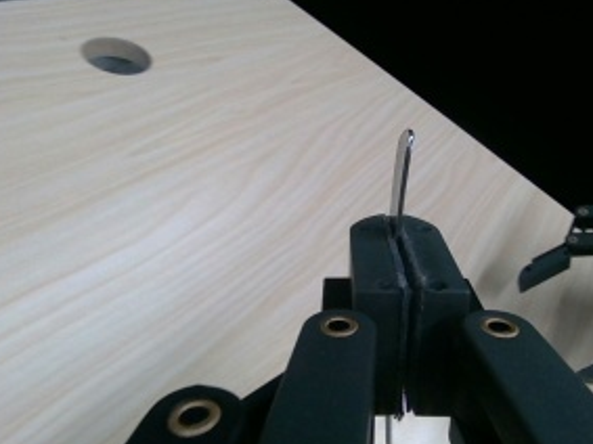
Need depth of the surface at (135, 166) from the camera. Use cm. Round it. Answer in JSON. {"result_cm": 31}
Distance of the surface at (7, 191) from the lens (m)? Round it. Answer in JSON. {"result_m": 0.27}
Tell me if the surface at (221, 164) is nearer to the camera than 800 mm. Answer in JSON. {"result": true}
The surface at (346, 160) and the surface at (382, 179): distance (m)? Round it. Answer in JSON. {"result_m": 0.03}
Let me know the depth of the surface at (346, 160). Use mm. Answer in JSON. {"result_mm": 380}
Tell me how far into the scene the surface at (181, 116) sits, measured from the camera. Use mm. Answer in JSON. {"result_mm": 351}
